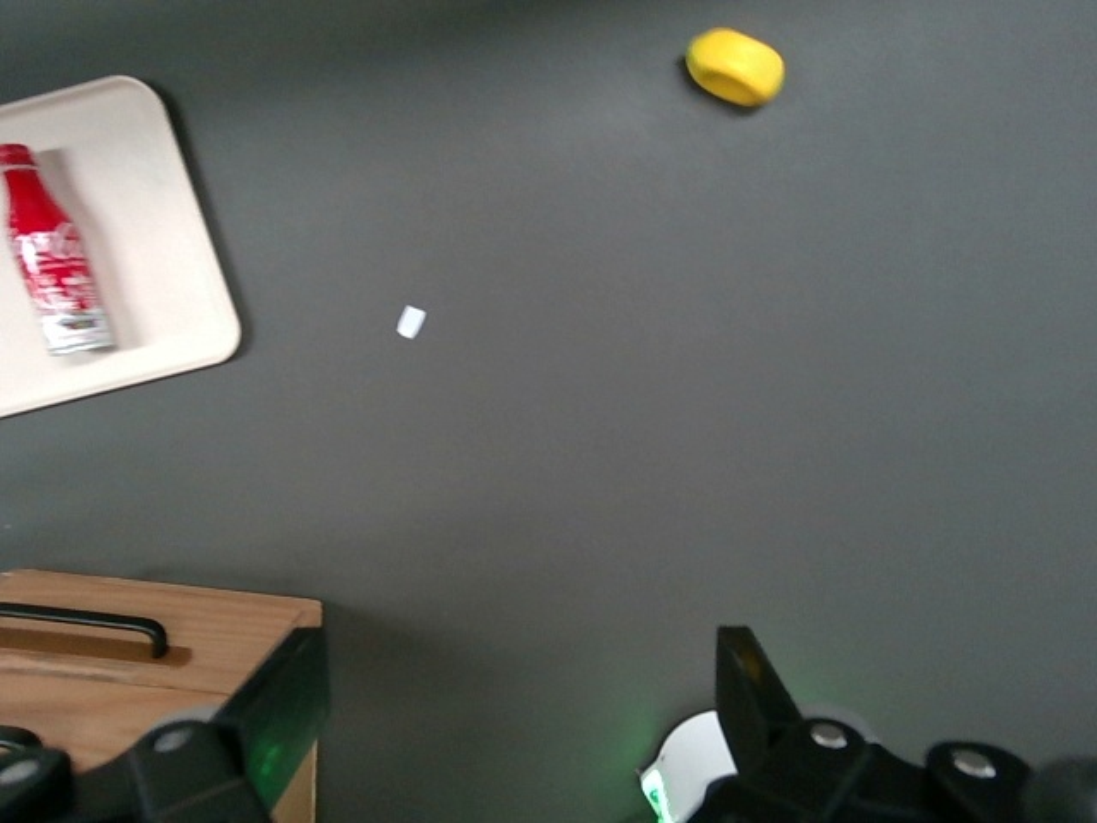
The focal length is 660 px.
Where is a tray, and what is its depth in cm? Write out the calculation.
Position in the image: (100, 138)
Opposite edges: (51, 93), (124, 385)
Size in pixels = sqrt((124 - 51)^2 + (385 - 93)^2) = 301 px
True size: about 27.5 cm
Distance = focal length * true size / size in pixels = 660 * 27.5 / 301 = 60.3 cm
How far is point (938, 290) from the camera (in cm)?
65.5
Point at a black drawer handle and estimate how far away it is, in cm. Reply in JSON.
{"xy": [9, 609], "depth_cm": 58.0}
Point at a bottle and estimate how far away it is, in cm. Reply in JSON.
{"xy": [47, 247], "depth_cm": 60.0}
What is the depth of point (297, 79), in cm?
60.6
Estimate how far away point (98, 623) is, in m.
0.577
